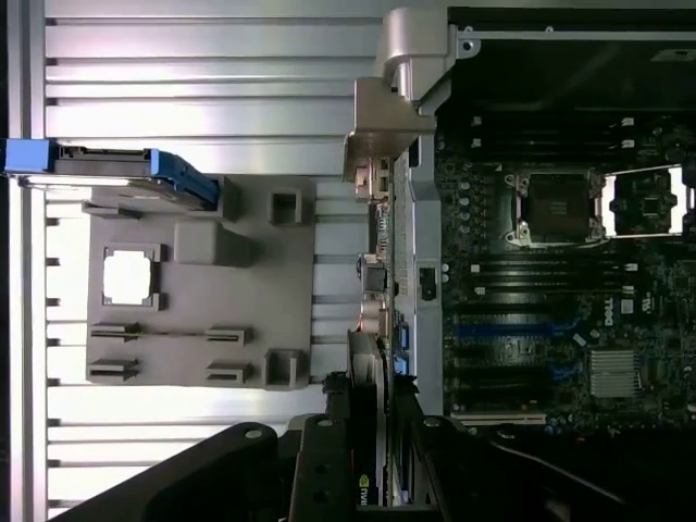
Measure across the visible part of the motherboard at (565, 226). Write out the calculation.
Actual size: about 30.5 cm
Opposite edges: (565, 114), (565, 432)
Size in the image = 432 - 114 = 318 px
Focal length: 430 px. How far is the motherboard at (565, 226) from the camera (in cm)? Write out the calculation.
Depth = focal length * actual size / size in the image = 430 * 30.5 / 318 = 41.2 cm
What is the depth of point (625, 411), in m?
0.406
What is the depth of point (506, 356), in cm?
40.6
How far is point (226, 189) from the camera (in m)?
0.387
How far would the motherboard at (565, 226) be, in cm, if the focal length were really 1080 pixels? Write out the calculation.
Depth = focal length * actual size / size in the image = 1080 * 30.5 / 318 = 103.6 cm
